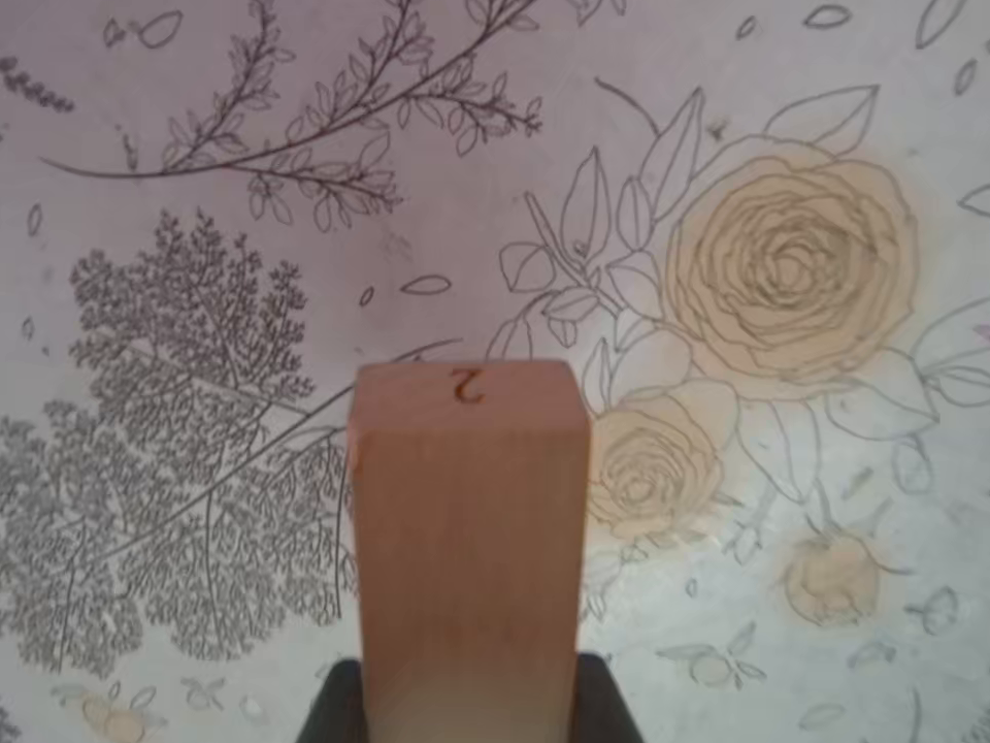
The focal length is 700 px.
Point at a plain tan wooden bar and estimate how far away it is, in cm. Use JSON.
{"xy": [467, 439], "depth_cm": 6.6}
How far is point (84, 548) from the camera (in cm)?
15.6
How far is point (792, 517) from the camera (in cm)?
12.8
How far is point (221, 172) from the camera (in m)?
0.123
